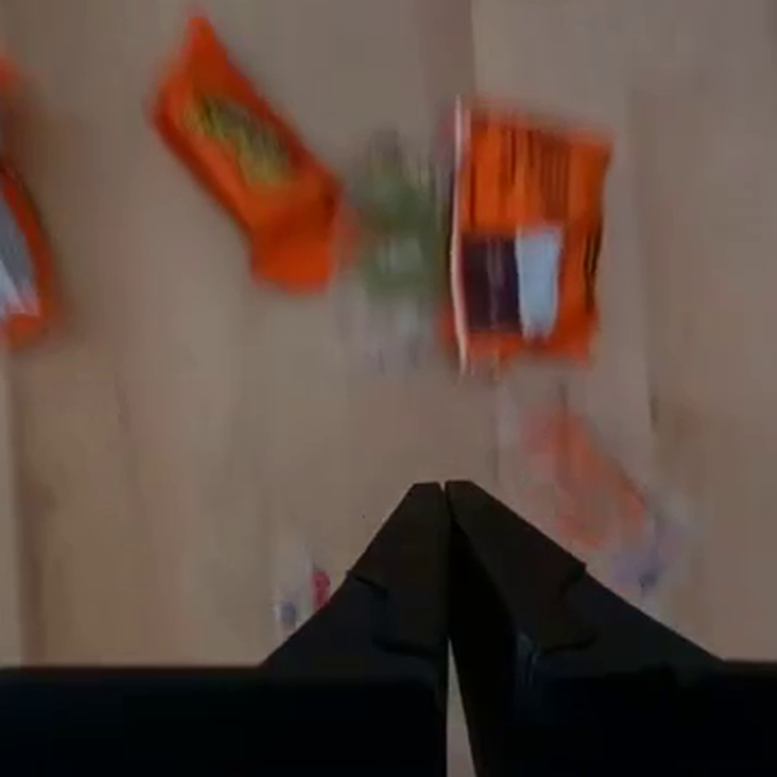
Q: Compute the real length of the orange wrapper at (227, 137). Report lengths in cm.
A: ~7.2 cm
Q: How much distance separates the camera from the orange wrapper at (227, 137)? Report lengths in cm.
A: ~18.5 cm
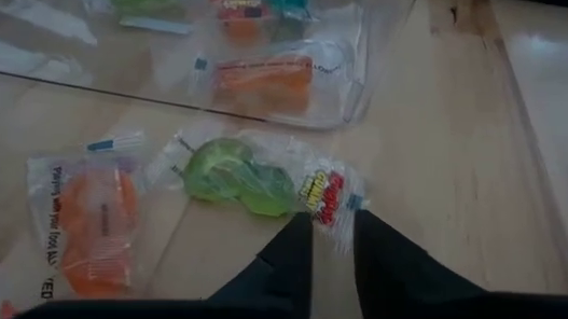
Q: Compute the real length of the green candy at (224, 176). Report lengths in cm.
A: ~4.1 cm
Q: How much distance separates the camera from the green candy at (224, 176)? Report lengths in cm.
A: ~13.1 cm
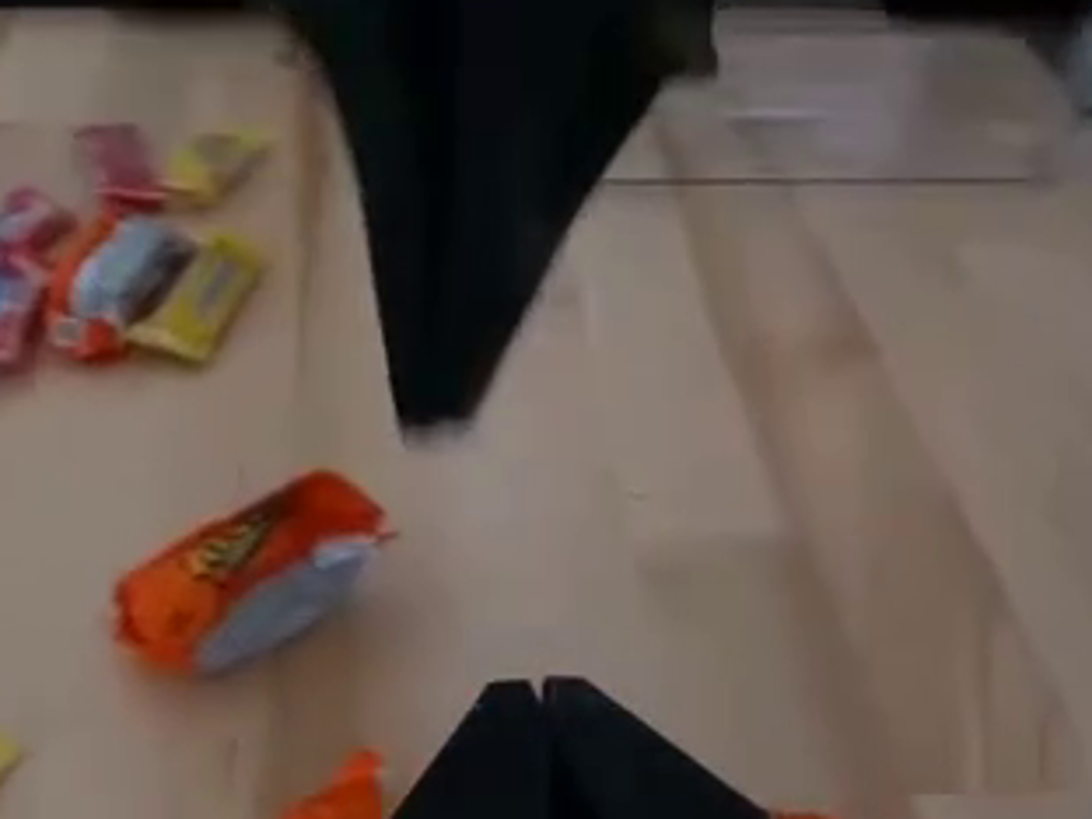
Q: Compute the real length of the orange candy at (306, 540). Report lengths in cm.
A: ~6.6 cm
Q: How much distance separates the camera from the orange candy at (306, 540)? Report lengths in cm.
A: ~26.4 cm
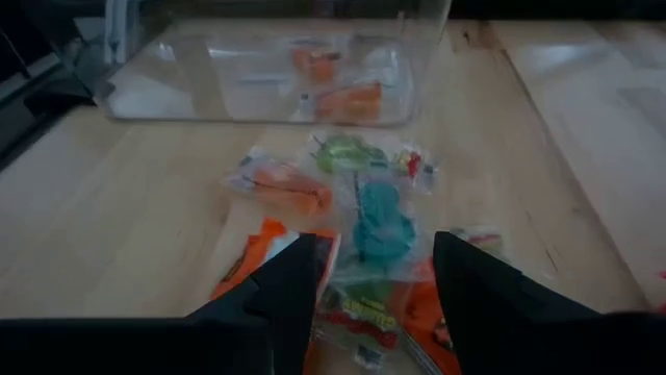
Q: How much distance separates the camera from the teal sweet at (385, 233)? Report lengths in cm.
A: ~13.5 cm
